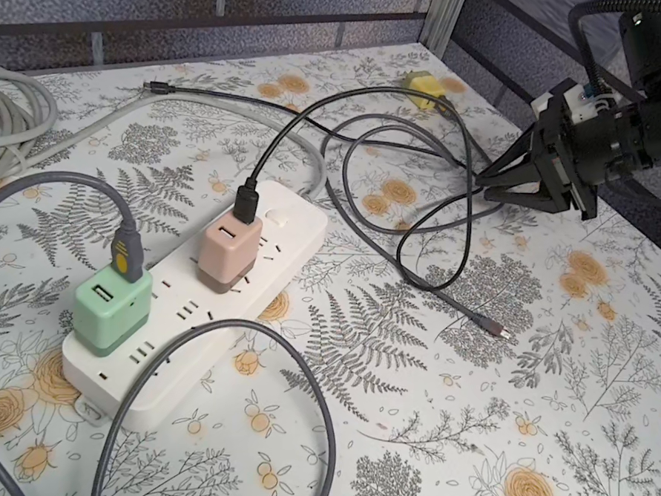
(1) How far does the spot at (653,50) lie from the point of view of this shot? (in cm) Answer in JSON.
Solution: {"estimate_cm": 41.1}
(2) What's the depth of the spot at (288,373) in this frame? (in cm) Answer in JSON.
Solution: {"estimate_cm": 36.6}
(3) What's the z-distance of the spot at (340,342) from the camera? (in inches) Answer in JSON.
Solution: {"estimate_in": 15.5}
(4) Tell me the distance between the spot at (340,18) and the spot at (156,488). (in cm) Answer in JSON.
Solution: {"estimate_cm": 66.2}
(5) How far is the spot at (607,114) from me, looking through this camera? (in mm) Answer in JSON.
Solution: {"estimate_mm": 446}
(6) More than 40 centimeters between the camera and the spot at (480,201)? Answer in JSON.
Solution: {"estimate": true}
